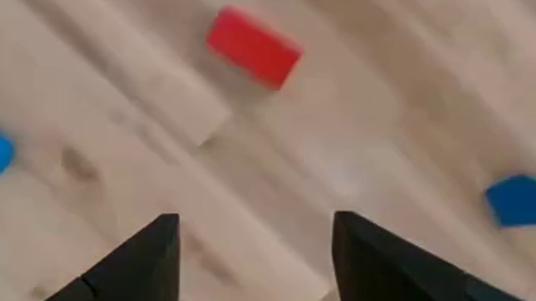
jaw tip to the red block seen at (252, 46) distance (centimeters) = 24.4
